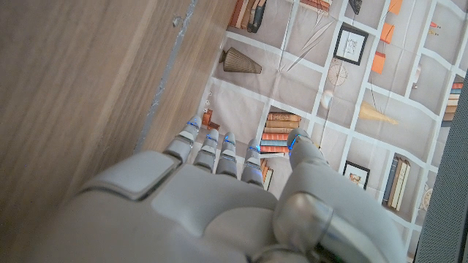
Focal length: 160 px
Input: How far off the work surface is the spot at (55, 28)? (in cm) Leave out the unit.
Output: 0.0
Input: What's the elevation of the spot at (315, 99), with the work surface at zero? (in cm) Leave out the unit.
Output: 34.4
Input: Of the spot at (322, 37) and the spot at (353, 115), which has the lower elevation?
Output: spot at (322, 37)
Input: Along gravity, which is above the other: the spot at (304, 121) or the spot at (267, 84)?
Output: spot at (304, 121)
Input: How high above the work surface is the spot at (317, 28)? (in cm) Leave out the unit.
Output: 27.6
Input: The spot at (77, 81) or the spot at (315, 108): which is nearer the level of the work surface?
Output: spot at (77, 81)
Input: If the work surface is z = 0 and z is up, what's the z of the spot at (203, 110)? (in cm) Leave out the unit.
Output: 1.9
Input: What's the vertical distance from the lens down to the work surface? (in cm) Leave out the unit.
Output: 11.1
